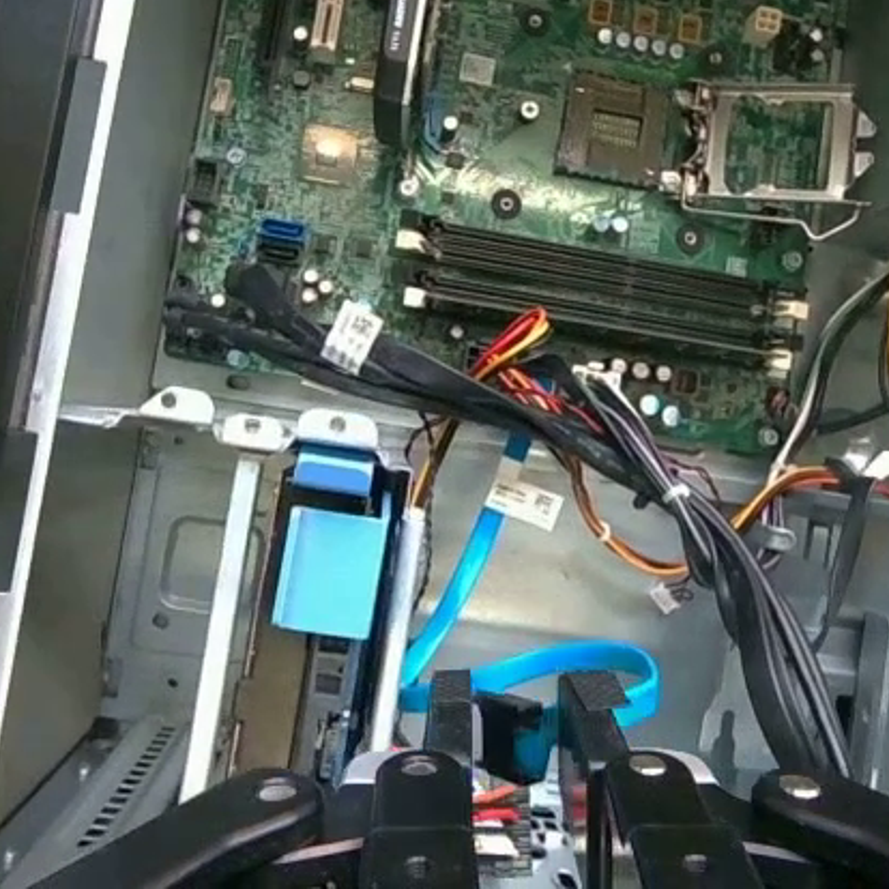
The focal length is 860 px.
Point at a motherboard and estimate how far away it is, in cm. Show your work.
Position in the image: (482, 61)
Opposite edges: (218, 45), (837, 169)
Span in pixels = √((837 − 218)² + (169 − 45)²) = 631 px
True span ≈ 24.2 cm
Distance = focal length × true span / span in pixels = 860 × 24.2 / 631 = 33.0 cm
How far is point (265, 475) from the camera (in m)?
0.19
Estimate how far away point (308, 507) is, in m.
0.19
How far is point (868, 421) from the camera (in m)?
0.35
